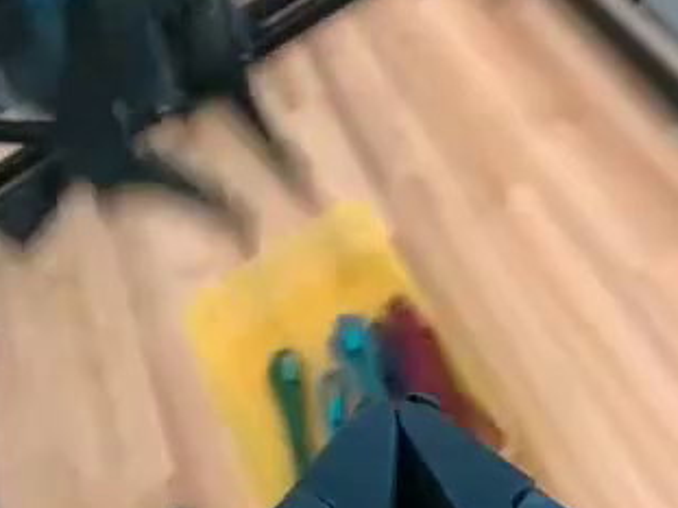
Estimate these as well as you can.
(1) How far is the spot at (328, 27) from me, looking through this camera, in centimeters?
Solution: 84.3 cm
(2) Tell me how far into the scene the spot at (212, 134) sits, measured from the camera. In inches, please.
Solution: 32.3 in
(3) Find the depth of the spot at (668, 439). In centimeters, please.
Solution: 49.2 cm
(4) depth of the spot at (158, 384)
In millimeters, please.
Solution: 671 mm
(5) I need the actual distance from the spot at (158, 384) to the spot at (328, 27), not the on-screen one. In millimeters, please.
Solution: 456 mm
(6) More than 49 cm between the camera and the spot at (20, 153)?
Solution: Yes
